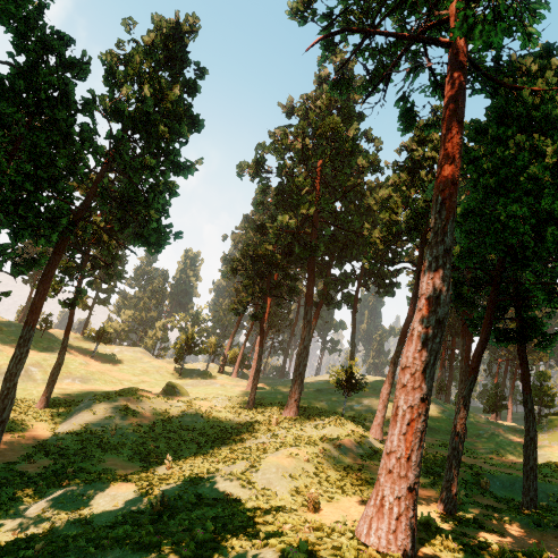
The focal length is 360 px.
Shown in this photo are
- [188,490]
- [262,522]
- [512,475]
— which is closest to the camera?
[262,522]

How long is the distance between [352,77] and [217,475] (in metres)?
22.3

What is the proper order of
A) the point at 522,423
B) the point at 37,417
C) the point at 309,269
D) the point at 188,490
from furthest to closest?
the point at 522,423, the point at 309,269, the point at 37,417, the point at 188,490

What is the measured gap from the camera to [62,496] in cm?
1603

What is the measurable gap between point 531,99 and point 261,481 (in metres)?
21.2

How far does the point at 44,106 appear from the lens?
19.5 meters

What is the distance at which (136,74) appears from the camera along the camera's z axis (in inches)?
889

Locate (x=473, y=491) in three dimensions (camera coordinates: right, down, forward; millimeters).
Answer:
(11118, 12148, 19727)

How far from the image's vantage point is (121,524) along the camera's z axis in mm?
13198

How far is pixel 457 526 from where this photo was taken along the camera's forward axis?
1390 cm

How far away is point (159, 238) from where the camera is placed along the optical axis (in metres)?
25.1

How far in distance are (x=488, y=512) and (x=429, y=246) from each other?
553 inches

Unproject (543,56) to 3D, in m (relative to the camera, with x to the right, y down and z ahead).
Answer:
(14.07, -11.76, 18.66)

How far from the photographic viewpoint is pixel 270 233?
32.9 meters

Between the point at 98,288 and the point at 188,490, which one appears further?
the point at 98,288

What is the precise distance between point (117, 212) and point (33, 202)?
941cm

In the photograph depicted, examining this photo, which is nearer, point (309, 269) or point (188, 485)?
point (188, 485)

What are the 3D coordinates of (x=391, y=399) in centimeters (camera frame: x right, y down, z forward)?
(1363, 1455, 4236)

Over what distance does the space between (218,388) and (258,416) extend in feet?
49.7

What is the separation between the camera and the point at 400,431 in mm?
10398

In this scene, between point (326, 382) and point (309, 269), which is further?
point (326, 382)

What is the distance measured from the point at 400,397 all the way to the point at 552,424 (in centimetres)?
4225

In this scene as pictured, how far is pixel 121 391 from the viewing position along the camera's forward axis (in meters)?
33.6
